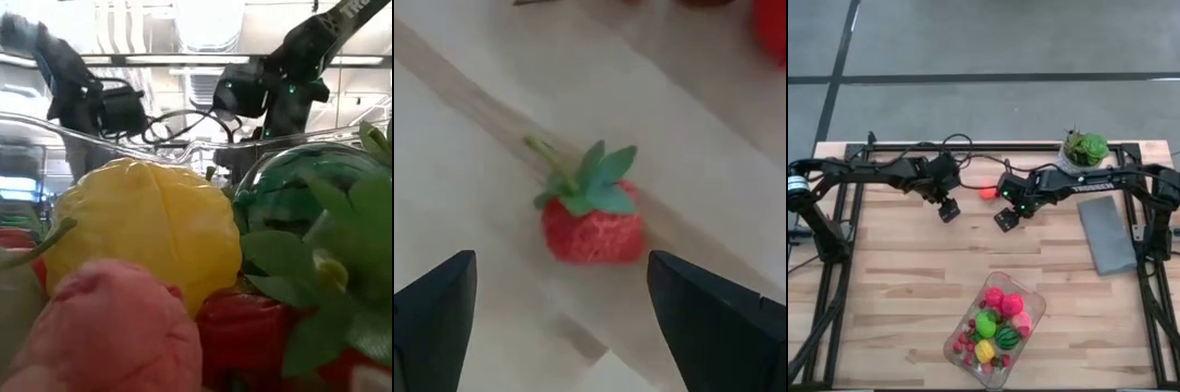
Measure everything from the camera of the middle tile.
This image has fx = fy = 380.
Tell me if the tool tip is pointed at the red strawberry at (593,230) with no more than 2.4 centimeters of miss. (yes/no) yes
